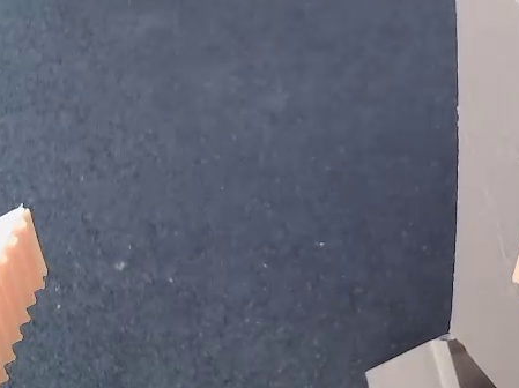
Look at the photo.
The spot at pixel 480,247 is 11.6cm above the table.
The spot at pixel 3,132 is 0.0cm above the table.
